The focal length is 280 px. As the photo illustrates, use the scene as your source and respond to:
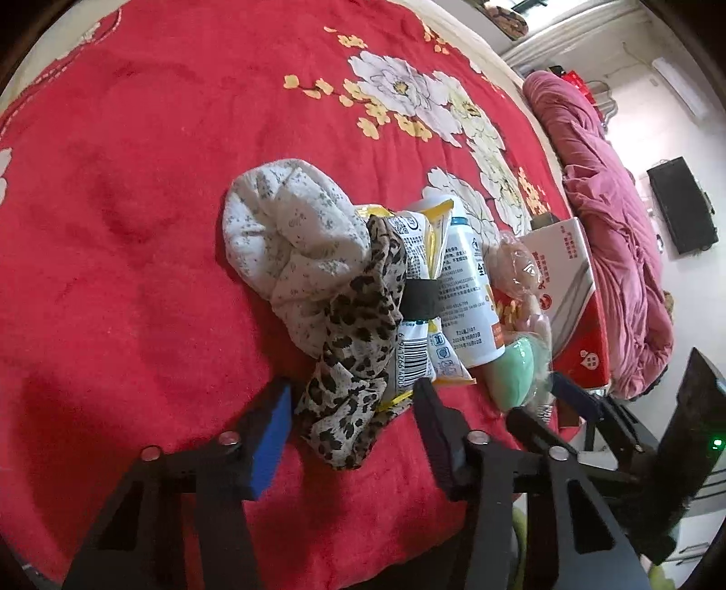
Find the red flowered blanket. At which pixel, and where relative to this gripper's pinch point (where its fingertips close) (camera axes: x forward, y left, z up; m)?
(136,227), offset (-0.036, 0.101, 0.073)

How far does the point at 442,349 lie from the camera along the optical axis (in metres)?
0.136

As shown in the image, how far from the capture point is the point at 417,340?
0.422 ft

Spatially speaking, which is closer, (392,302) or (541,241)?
(392,302)

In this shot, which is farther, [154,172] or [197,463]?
[154,172]

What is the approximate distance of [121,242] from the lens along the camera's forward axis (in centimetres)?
9.0

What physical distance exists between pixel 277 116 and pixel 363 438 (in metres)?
0.193

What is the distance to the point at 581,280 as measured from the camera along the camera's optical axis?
0.696ft

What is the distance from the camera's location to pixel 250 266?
0.367 ft

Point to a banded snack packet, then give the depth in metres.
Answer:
(422, 318), 0.131 metres

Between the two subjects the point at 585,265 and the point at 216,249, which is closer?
the point at 216,249

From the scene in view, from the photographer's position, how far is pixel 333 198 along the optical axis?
0.101 m

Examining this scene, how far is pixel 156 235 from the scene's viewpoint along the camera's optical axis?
99 mm

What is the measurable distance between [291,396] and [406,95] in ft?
1.049

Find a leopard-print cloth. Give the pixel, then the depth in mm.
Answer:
(354, 354), 101 mm

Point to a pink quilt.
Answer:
(613, 218)

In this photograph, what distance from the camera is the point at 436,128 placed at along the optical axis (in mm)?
251

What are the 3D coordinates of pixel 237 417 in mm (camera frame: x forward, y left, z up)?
(103, 50, -44)

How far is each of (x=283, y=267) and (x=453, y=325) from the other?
103 mm

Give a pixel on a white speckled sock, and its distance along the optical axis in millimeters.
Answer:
[291, 236], 102 millimeters

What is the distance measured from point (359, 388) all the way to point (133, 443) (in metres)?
0.098

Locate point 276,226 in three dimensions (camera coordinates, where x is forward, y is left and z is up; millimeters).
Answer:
(108, 33, 34)
